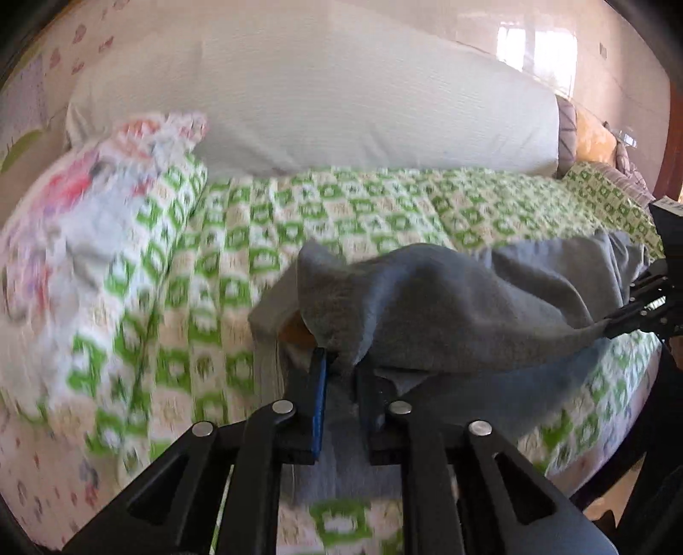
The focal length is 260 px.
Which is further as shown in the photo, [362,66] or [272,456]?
[362,66]

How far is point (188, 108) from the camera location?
33.8cm

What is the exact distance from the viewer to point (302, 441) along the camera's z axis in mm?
65

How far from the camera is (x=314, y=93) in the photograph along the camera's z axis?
392mm

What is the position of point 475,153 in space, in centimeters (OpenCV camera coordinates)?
(36.2, -35.9, 56.0)

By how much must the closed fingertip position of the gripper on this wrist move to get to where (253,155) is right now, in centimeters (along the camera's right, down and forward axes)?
(-16.7, -29.7, 32.3)

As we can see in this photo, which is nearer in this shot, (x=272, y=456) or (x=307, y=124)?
(x=272, y=456)

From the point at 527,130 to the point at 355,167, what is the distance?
57.4 centimetres

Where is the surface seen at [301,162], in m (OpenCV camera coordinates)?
(-0.076, -0.261, 0.494)

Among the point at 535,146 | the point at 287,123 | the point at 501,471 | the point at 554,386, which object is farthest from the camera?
the point at 535,146

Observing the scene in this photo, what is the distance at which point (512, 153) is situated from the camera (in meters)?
0.577

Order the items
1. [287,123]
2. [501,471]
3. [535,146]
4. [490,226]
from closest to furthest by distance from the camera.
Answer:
[501,471]
[490,226]
[287,123]
[535,146]

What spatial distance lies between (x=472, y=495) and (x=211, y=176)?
576mm

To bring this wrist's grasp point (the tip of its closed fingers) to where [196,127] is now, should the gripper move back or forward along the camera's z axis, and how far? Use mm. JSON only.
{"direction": "forward", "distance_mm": 229}

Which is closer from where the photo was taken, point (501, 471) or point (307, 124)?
point (501, 471)

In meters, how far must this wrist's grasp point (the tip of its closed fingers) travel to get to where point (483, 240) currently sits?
0.298

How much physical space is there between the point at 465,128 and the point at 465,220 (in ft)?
1.159

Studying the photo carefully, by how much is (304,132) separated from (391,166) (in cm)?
21.6

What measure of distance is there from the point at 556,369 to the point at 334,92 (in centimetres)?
53.5

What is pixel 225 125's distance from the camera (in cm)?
38.9

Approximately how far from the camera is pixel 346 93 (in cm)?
40.7

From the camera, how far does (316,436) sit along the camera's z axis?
0.067 metres

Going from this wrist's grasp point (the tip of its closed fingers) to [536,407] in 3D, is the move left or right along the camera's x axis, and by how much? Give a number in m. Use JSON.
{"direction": "right", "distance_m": 0.146}

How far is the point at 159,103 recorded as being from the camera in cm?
30.6

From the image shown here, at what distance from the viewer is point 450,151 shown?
54.8 centimetres

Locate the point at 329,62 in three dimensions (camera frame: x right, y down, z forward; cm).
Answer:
(-1.6, -41.6, 35.2)

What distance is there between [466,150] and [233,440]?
28.71 inches
